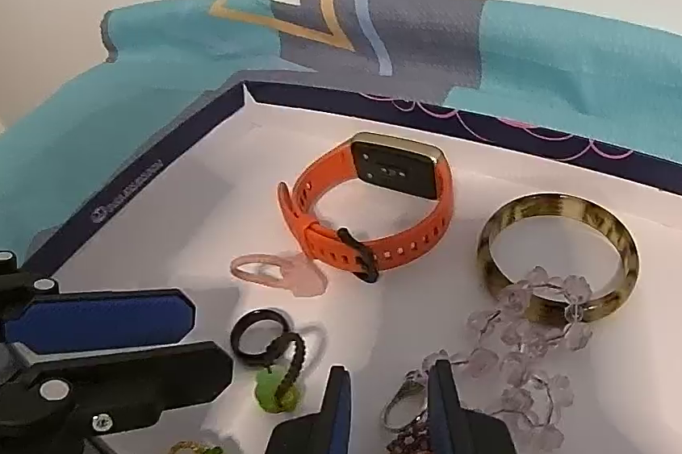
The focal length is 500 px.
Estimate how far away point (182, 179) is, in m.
0.235
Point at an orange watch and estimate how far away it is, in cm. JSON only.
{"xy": [399, 164], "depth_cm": 20.5}
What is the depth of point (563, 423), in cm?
13.8
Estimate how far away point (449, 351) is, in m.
0.161
